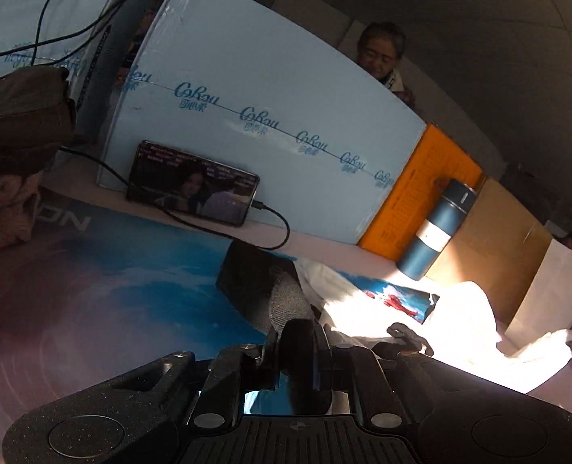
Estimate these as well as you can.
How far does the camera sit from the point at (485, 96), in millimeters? about 3163 mm
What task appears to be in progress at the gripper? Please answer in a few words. Possibly handling a piece of fabric.
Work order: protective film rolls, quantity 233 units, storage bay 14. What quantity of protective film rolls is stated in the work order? The work order states a quantity of 233 units.
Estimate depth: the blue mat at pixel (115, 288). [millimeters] about 199 mm
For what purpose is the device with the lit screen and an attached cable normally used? It is normally used for communicating and for viewing media such as videos.
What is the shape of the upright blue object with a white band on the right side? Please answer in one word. Cylindrical.
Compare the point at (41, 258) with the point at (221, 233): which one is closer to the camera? the point at (41, 258)
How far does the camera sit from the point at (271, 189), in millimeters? about 426 mm
